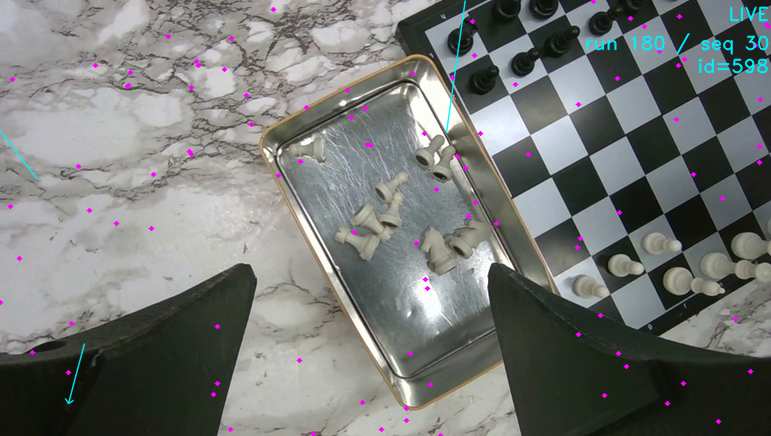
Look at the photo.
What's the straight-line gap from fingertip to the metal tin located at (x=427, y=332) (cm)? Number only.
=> 14.8
